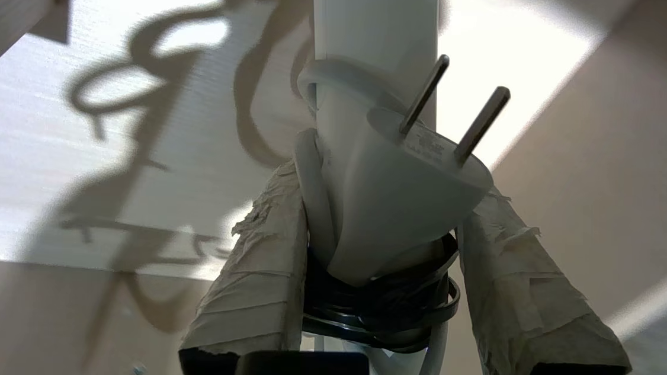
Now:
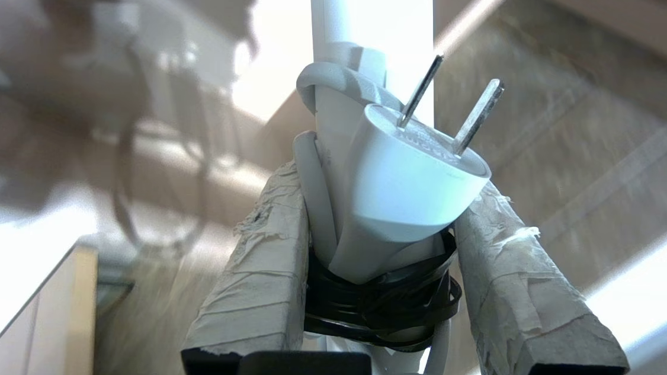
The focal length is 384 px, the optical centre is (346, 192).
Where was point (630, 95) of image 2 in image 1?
out of view
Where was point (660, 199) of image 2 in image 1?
out of view
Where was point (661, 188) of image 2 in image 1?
out of view
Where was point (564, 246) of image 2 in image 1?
out of view
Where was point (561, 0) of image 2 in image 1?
out of view
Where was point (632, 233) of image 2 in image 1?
out of view
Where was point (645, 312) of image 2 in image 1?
out of view
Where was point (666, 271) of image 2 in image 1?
out of view
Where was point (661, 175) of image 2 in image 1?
out of view
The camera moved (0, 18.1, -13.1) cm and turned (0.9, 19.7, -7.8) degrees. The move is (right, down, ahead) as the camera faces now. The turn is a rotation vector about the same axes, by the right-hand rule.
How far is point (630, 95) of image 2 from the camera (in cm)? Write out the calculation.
In image 1: out of view, so can't triangulate
Estimated depth ~ 31.5 cm
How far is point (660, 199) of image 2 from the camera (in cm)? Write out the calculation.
In image 1: out of view, so can't triangulate
Estimated depth ~ 28.1 cm
